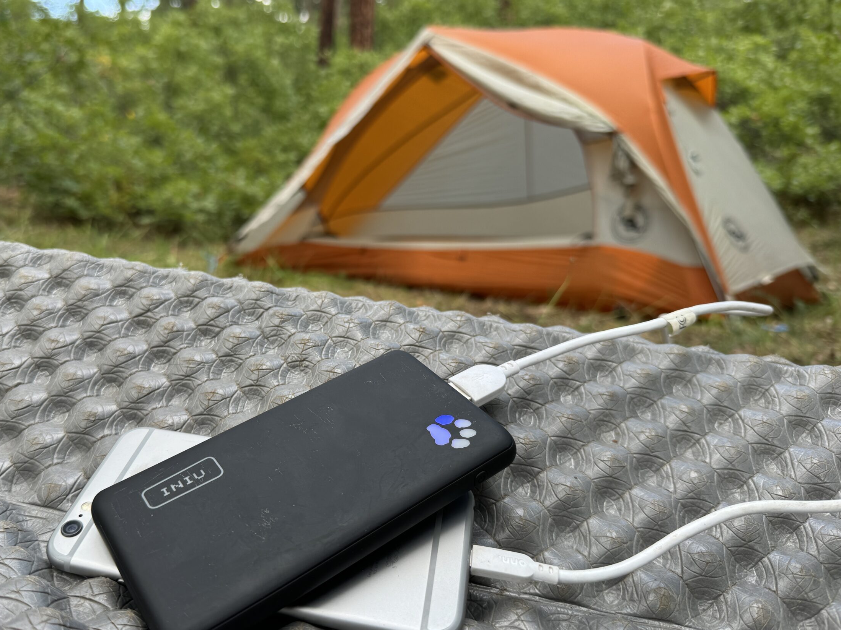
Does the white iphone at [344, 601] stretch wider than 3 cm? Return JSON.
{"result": true}
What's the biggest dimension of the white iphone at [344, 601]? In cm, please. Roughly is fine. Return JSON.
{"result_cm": 13}
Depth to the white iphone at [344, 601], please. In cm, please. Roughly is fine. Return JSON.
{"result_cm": 26}
